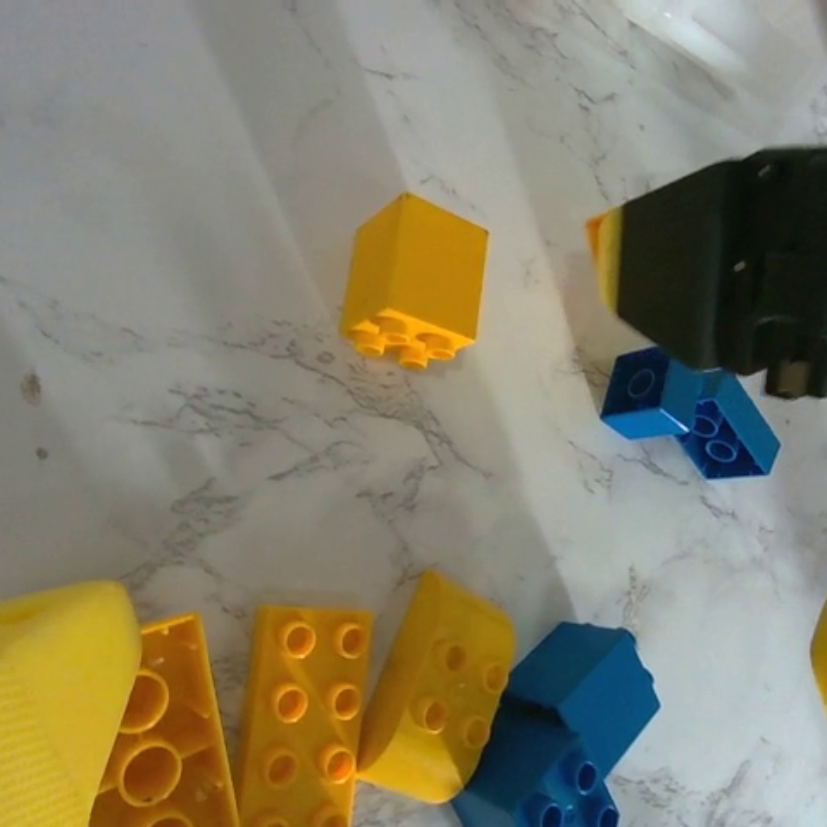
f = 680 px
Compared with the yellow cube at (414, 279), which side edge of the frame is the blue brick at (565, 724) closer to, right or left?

right

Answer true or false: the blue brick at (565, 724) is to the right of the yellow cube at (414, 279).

true

